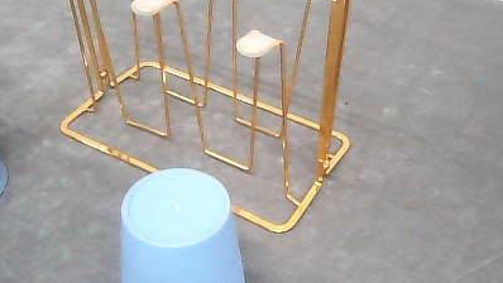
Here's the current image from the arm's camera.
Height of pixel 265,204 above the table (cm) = 0.0
